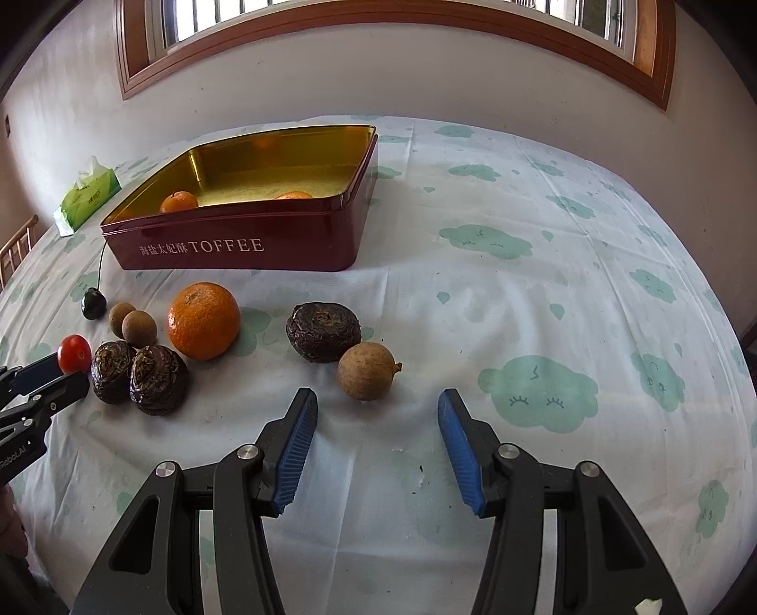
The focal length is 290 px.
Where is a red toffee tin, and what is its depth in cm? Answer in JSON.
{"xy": [237, 246], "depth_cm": 17.0}
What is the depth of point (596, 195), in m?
0.298
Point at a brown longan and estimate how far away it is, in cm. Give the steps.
Position in the image: (365, 372)
Opposite edges: (349, 396), (383, 345)
Size in the image = √((383 − 349)² + (396 − 345)²) = 61 px
Physical size ≈ 2.5 cm
Depth = focal length × physical size ÷ size in the image = 290 × 2.5 ÷ 61 = 11.9 cm
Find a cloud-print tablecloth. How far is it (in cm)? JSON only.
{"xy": [544, 294], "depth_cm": 17.1}
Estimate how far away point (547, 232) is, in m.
0.219
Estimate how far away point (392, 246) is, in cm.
19.7
